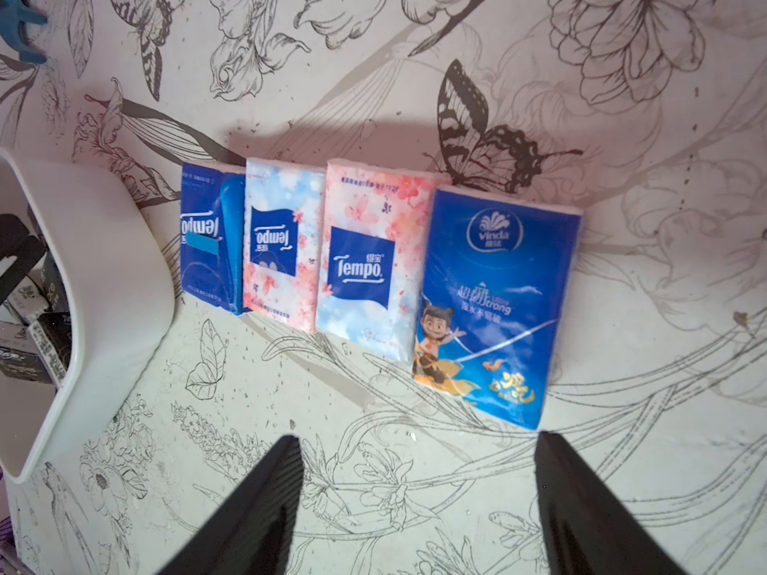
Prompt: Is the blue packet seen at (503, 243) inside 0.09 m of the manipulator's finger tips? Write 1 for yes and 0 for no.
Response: 1

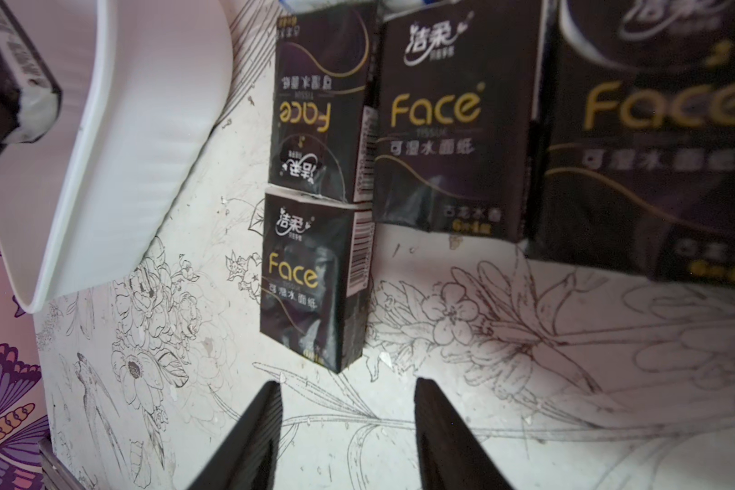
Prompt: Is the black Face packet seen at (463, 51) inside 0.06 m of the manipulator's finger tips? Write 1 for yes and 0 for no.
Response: 0

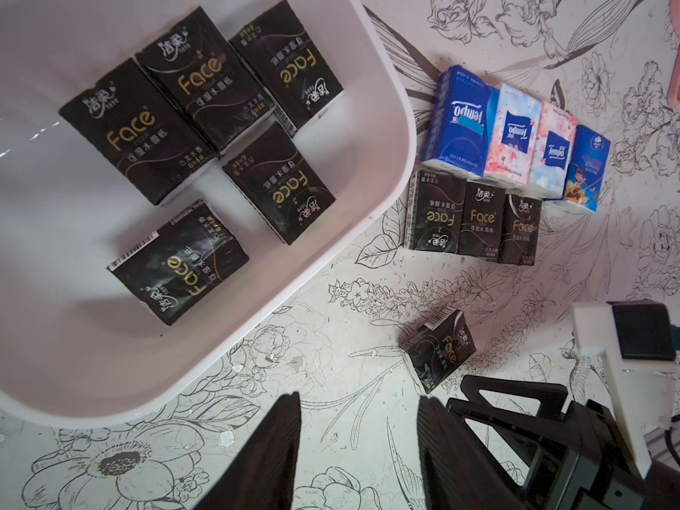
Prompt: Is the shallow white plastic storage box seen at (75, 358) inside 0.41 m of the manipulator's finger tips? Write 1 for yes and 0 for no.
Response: 1

